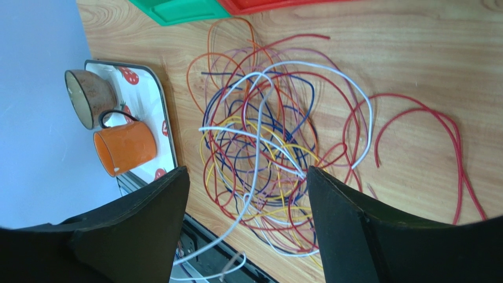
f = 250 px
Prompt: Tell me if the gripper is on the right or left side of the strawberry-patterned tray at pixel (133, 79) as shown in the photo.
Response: right

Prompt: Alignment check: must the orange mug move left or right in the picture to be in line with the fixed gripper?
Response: right

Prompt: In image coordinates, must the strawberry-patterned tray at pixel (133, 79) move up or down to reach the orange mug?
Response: down

